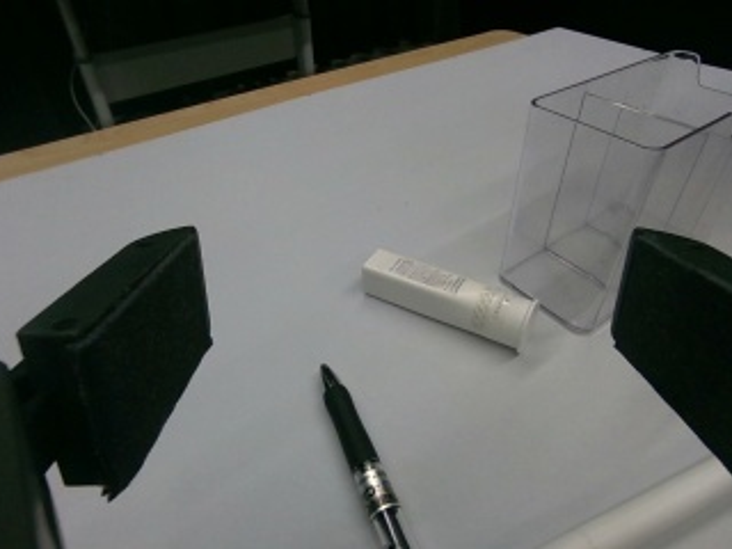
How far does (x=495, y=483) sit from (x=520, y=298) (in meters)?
0.084

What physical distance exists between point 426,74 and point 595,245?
0.392 meters

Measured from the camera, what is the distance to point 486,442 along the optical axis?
0.202 meters

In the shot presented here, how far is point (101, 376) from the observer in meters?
0.065

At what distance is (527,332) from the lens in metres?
0.228

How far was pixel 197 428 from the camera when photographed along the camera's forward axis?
0.209m

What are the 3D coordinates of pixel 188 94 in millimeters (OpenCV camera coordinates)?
(-676, -686, 1893)

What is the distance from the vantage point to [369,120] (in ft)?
1.481

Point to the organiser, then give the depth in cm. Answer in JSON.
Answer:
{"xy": [632, 191], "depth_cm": 19.1}

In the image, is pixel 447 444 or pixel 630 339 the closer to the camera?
pixel 630 339

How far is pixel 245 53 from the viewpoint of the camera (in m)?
1.781

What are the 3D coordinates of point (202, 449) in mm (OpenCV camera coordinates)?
(-66, 71, 201)

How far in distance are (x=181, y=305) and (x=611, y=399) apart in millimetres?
198

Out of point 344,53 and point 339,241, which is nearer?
point 339,241

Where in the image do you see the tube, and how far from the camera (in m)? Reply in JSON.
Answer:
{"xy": [451, 300], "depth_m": 0.238}

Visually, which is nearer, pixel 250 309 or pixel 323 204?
pixel 250 309

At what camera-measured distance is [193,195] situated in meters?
0.356

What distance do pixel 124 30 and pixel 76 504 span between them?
73.13 inches

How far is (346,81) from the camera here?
22.94 inches

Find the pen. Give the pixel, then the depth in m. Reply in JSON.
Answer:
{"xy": [360, 451], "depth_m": 0.189}
